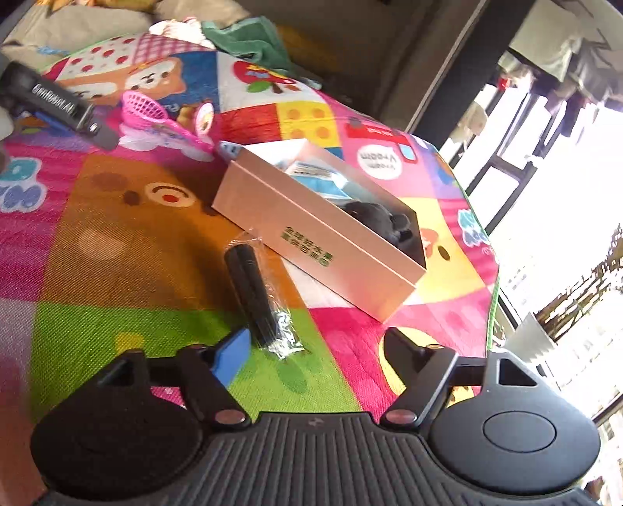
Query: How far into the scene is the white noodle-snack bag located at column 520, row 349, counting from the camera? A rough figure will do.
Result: I can't see the white noodle-snack bag here.
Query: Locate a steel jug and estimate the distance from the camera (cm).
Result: I don't see any steel jug in this image.
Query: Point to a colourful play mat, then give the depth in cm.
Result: column 117, row 248, 17 cm
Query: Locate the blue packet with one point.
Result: column 314, row 178
